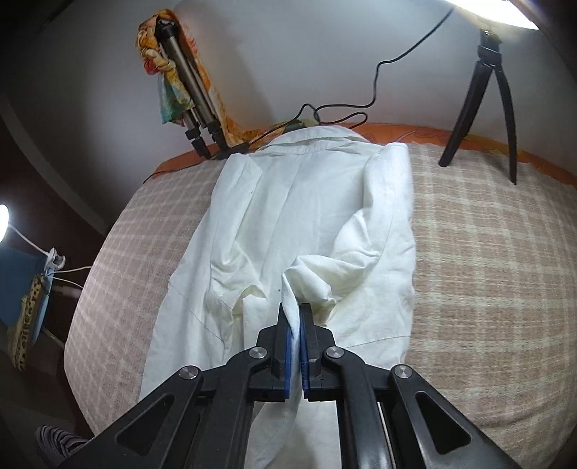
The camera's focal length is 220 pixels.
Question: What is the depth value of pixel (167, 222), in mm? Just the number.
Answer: 324

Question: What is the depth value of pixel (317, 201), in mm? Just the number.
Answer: 229

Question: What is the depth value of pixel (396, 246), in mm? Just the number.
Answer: 146

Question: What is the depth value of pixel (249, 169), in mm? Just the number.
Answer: 276

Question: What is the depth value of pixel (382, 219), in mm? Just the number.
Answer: 155

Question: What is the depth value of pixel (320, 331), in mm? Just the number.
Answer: 93

